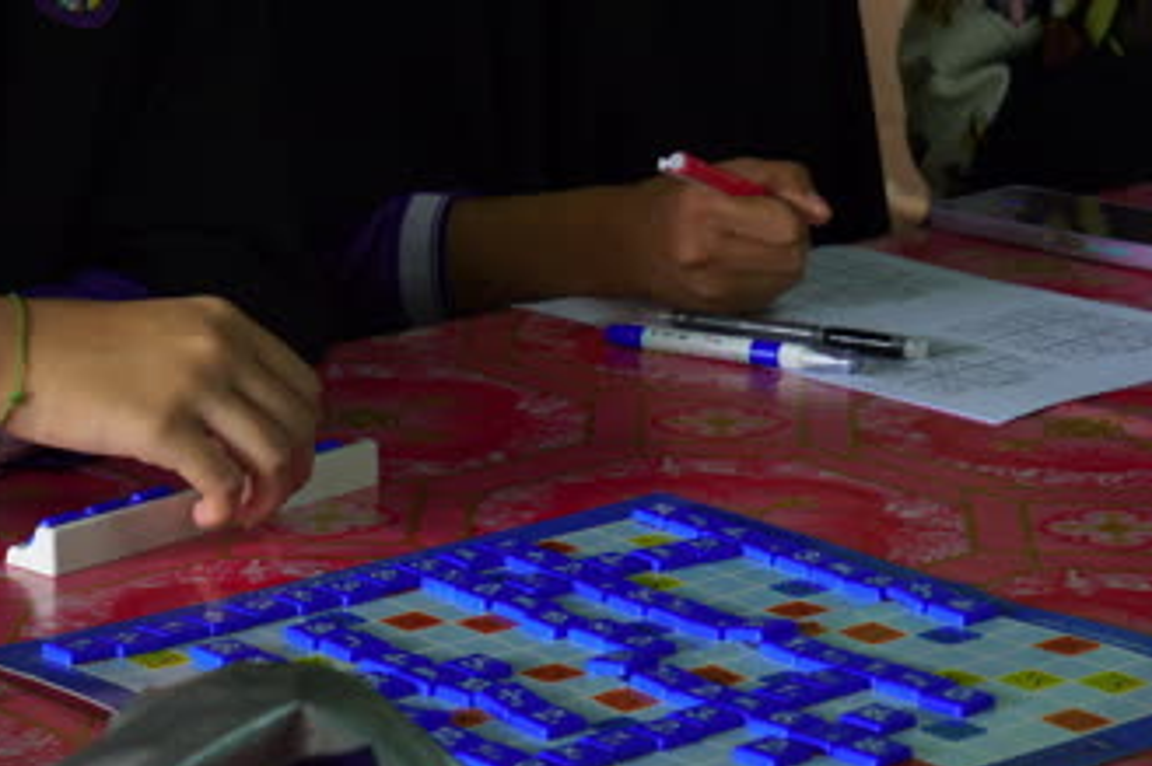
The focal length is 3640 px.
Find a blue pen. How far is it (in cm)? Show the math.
Pixel: (730, 348)
Opposite edges: (607, 334), (859, 365)
Size in the image = √((859 - 607)² + (365 - 334)²) = 254 px
Actual size ≈ 11.9 cm
Depth = focal length · actual size / size in the image = 3640 · 11.9 / 254 = 170.5 cm
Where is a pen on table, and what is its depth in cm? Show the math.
Pixel: (800, 334)
Opposite edges: (642, 313), (929, 351)
Size in the image = √((929 - 642)² + (351 - 313)²) = 290 px
Actual size ≈ 13.6 cm
Depth = focal length · actual size / size in the image = 3640 · 13.6 / 290 = 170.7 cm
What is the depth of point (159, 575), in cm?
142.4
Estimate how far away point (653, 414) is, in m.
1.632
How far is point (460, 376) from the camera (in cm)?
168.6
